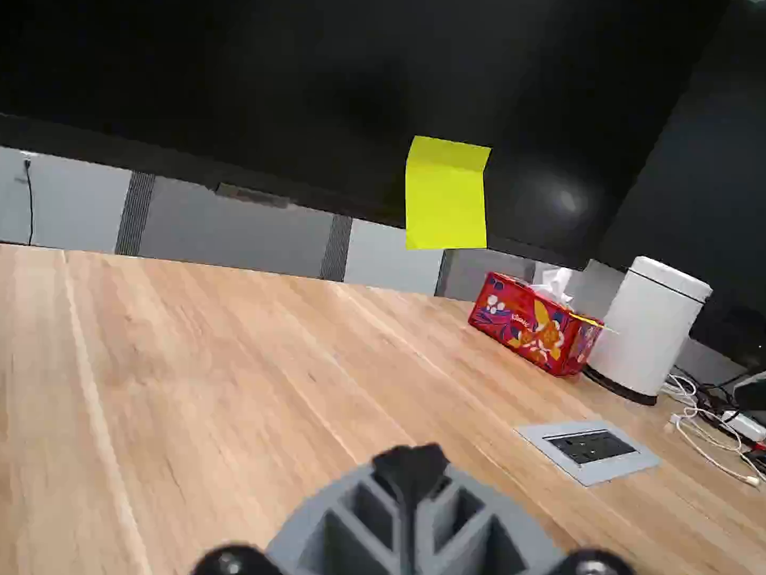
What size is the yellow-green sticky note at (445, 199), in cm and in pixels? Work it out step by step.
True span ≈ 7.5 cm
Opposite edges: (444, 247), (448, 140)
Span in the image = sqrt((448 - 444)^2 + (247 - 140)^2) = 107 px
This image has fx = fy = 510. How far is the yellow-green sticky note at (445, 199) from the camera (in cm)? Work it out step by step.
Distance = focal length * true span / span in the image = 510 * 7.5 / 107 = 35.7 cm
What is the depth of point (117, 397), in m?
0.409
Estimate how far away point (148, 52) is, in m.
0.205
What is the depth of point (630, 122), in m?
0.430
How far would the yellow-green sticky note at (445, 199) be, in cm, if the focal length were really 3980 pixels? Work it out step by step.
Distance = focal length * true span / span in the image = 3980 * 7.5 / 107 = 279.0 cm
